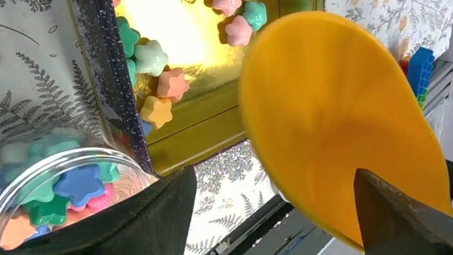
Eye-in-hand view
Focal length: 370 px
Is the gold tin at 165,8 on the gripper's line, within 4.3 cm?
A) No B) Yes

A)

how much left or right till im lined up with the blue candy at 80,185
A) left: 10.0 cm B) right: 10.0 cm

A)

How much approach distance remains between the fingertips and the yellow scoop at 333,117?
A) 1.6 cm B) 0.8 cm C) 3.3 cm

C)

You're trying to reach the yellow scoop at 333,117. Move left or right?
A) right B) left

A)

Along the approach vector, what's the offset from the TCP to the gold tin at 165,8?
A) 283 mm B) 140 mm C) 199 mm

B)

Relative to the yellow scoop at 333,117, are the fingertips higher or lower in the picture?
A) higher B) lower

B)

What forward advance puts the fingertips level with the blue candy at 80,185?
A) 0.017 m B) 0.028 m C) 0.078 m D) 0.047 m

A)

